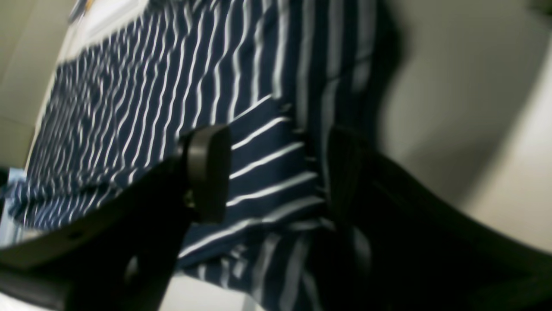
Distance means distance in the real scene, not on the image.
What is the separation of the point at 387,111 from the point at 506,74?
2.77 inches

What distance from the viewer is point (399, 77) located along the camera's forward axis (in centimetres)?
17.3

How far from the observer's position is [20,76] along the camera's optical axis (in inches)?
22.65

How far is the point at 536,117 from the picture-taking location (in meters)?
0.135

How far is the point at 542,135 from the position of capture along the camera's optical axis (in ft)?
0.433

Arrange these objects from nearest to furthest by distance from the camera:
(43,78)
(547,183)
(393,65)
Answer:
(547,183), (393,65), (43,78)

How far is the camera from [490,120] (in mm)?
144

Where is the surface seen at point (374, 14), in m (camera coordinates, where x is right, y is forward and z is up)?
(0.080, 0.194, 0.117)

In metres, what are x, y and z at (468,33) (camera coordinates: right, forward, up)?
(0.131, 0.160, 0.083)

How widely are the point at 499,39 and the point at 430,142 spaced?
0.263 ft

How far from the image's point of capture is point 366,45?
7.45 inches

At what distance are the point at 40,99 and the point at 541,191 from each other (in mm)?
906

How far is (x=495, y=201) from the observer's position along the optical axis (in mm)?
135

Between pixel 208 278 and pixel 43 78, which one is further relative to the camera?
pixel 43 78

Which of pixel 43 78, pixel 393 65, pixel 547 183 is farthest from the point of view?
pixel 43 78

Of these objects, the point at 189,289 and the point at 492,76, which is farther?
the point at 189,289

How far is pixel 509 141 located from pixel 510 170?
17 mm

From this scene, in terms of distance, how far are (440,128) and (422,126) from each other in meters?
0.010

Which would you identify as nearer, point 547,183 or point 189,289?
point 547,183

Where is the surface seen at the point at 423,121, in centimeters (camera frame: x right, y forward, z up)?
(10.0, 16.0, 2.3)

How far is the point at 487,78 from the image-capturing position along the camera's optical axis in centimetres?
14.9

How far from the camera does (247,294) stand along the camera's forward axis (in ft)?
0.603

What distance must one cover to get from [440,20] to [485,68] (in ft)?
0.160
